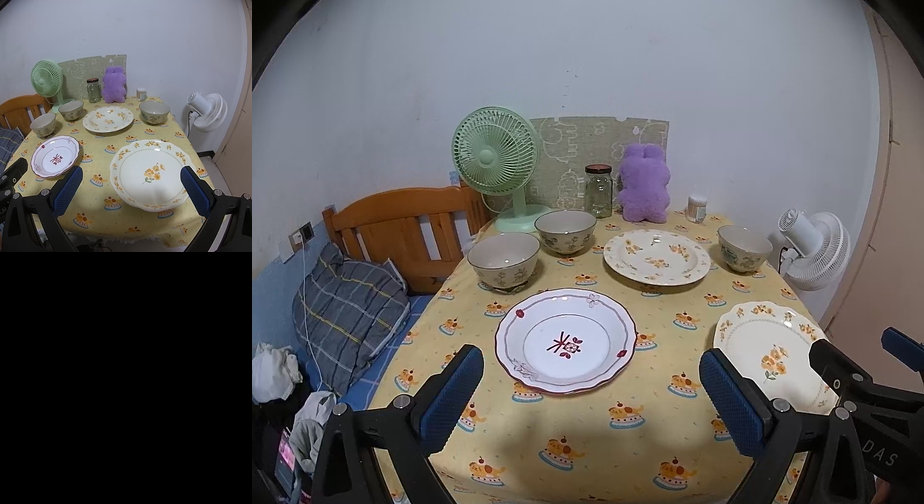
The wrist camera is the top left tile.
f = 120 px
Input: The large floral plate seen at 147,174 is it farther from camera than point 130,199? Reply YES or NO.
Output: YES
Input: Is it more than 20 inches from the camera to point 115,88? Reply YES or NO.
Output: YES
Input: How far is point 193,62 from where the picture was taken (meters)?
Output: 0.643 meters
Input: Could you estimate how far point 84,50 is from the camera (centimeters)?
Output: 60.5 centimeters
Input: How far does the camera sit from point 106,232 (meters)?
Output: 0.166 meters
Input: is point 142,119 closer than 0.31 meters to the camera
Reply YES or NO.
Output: NO
